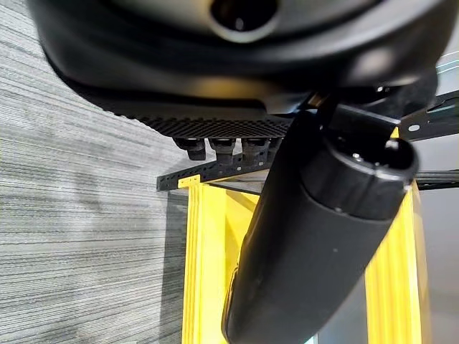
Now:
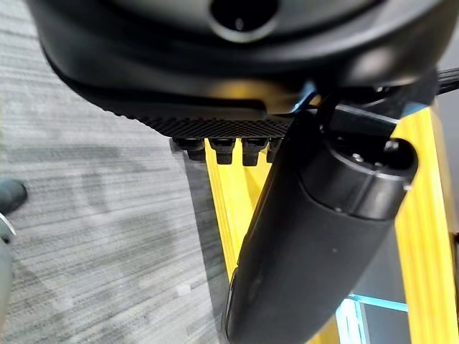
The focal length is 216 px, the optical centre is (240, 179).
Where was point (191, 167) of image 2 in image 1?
[172, 207]
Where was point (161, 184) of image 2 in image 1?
[135, 220]
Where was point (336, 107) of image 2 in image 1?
on the gripper
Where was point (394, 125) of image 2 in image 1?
on the gripper
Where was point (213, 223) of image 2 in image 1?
[181, 272]
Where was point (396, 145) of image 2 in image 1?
on the gripper
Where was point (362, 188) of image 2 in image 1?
on the gripper
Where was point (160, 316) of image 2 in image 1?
out of view
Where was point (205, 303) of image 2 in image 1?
out of view
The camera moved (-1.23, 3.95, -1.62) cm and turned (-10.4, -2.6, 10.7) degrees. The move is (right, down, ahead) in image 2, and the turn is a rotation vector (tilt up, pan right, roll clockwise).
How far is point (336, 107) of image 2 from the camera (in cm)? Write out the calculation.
Match in image 1: it moves with the camera, so can't triangulate
Estimated depth: about 5.5 cm
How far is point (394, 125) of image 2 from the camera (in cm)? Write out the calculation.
Match in image 1: it moves with the camera, so can't triangulate
Estimated depth: about 5.5 cm
